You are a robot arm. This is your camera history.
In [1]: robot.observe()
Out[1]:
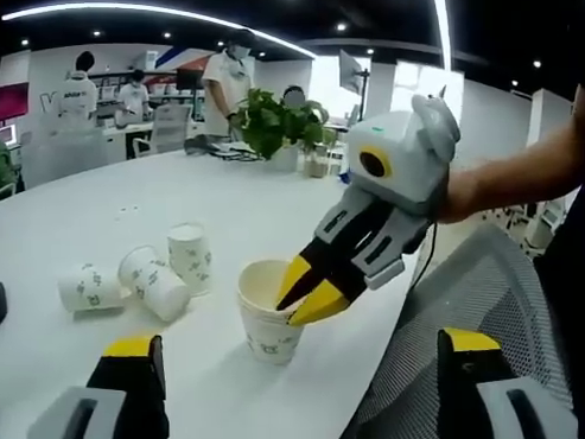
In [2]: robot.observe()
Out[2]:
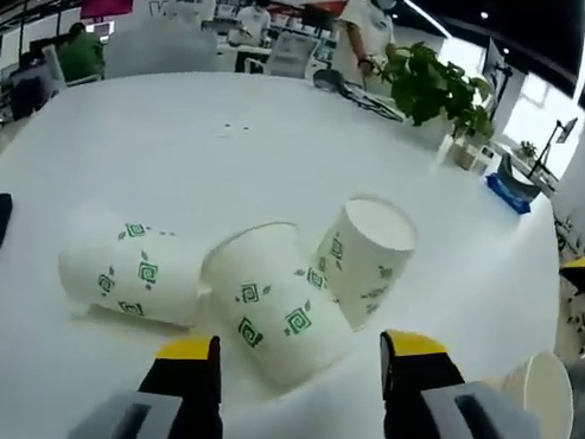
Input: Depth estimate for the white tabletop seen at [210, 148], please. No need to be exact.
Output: 34 cm or so.
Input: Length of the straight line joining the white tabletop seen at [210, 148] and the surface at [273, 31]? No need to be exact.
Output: It comes to 544 cm.
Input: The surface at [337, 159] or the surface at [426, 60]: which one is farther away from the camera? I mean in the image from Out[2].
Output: The surface at [426, 60] lies farther out.
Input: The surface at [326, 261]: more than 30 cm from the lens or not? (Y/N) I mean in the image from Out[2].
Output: N
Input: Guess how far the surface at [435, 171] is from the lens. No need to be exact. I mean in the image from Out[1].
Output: Roughly 16 cm from the viewpoint.
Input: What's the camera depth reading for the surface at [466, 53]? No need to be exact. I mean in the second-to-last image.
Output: I'd say 299 cm.
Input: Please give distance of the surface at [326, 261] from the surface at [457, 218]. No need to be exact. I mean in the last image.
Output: approx 33 cm
